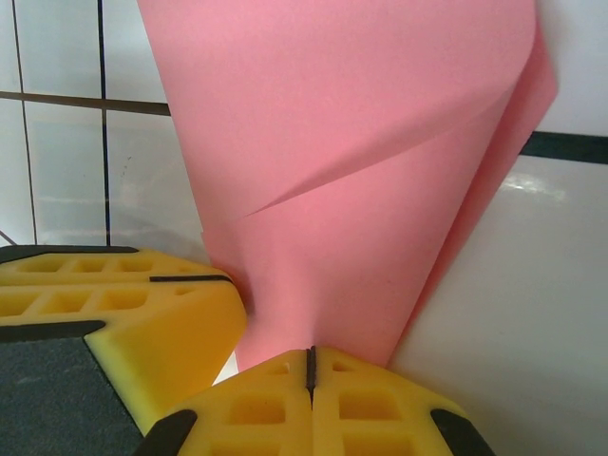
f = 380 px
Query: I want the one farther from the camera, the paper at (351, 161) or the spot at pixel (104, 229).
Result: The spot at pixel (104, 229).
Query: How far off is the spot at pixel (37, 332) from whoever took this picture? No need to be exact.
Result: 3 in.
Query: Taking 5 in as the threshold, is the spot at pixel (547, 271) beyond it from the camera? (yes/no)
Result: No.
